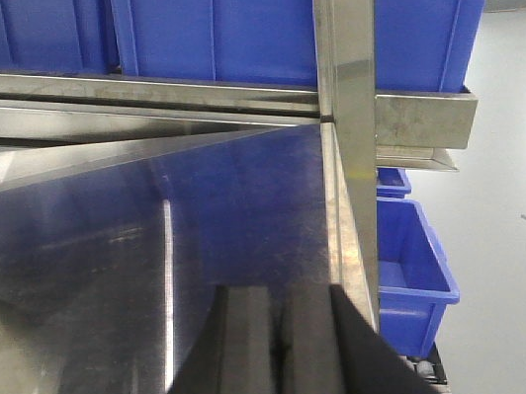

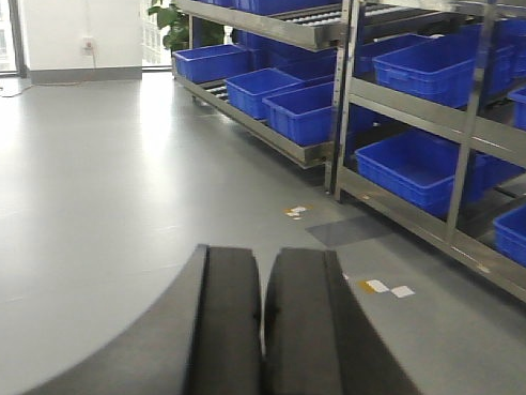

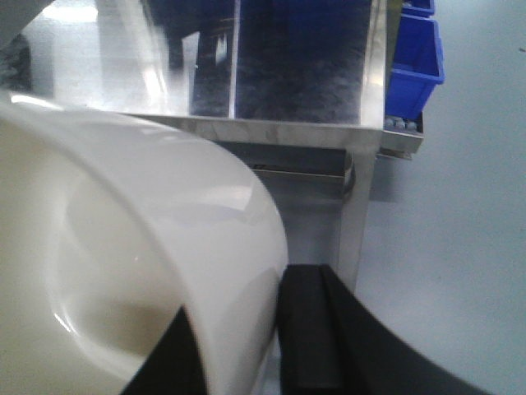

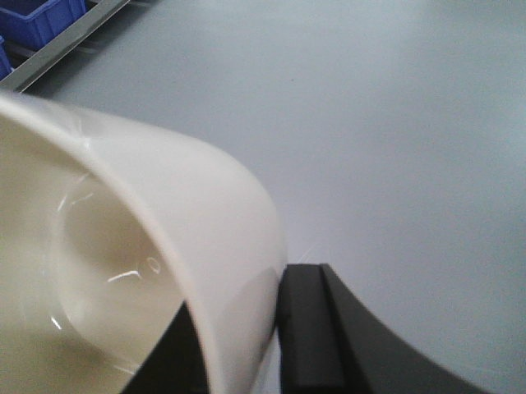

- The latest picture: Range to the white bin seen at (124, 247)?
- 161 millimeters
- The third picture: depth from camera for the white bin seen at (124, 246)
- 168 millimeters
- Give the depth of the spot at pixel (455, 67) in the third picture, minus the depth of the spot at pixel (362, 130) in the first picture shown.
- 1225 millimeters
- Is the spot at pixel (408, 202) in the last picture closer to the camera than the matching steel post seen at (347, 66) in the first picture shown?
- no
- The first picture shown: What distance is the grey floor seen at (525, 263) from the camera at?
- 1564 millimeters
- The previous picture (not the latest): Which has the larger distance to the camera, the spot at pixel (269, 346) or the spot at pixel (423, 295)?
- the spot at pixel (423, 295)
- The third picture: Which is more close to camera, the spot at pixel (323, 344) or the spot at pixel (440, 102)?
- the spot at pixel (323, 344)
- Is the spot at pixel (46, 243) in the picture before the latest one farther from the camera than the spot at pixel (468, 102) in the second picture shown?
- no
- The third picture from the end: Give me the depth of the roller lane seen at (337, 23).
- 2201 millimeters
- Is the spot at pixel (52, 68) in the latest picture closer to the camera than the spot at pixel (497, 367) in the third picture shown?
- no
